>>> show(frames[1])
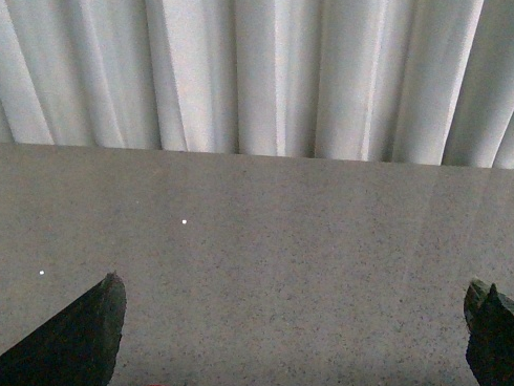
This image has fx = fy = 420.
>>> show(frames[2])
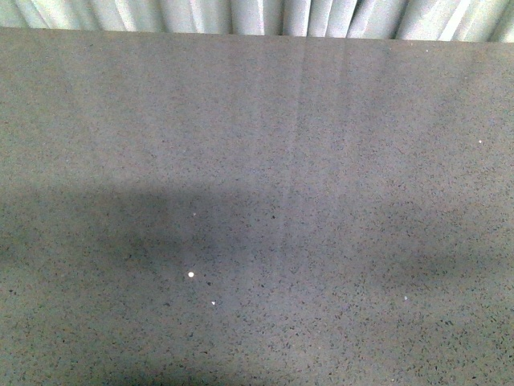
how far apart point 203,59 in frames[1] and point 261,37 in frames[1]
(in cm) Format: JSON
{"answer_cm": 10.2}
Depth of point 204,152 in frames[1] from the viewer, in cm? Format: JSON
{"answer_cm": 72.9}
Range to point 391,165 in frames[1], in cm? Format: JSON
{"answer_cm": 69.7}
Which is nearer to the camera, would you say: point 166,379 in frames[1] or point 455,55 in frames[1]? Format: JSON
{"answer": "point 166,379 in frames[1]"}
